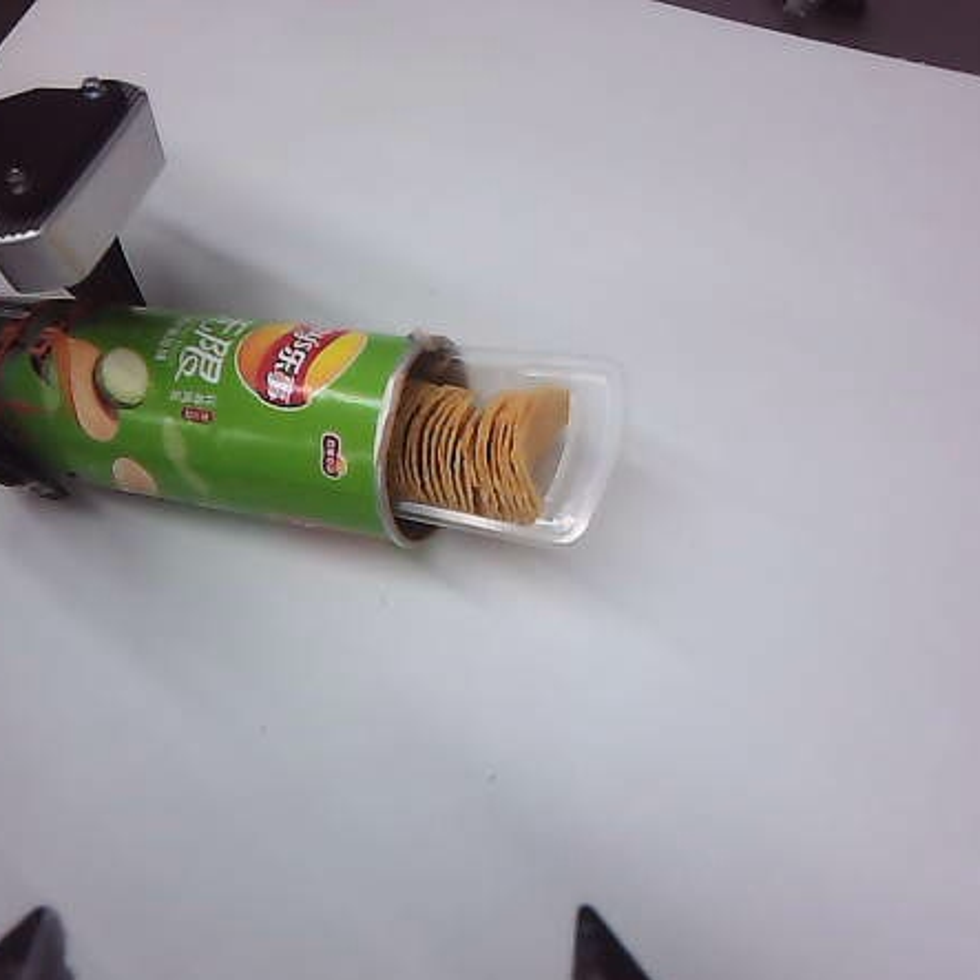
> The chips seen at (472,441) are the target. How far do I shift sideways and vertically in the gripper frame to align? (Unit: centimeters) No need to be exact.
Right: 2 centimetres and down: 5 centimetres.
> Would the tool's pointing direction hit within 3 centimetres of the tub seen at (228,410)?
no
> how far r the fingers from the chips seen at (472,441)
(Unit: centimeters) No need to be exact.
Roughly 20 centimetres.
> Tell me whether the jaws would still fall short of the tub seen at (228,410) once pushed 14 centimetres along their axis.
yes
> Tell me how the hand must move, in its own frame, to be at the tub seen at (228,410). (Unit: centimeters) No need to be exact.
Left: 5 centimetres, down: 5 centimetres and forward: 22 centimetres.
